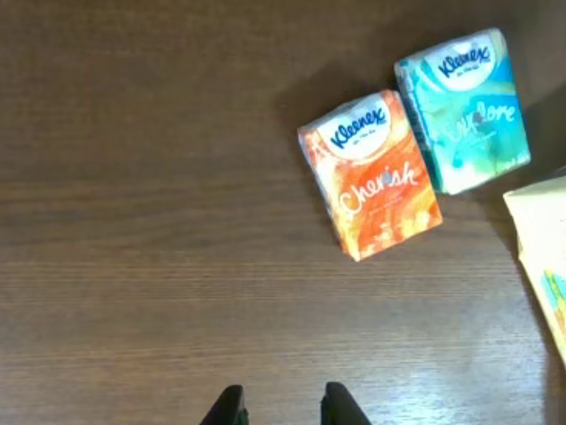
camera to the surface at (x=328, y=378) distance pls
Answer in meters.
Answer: 0.293
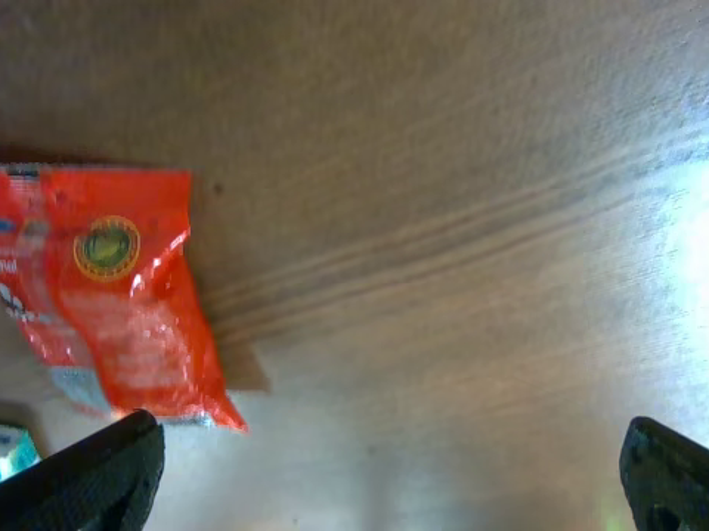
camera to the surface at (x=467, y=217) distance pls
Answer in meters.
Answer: 0.209
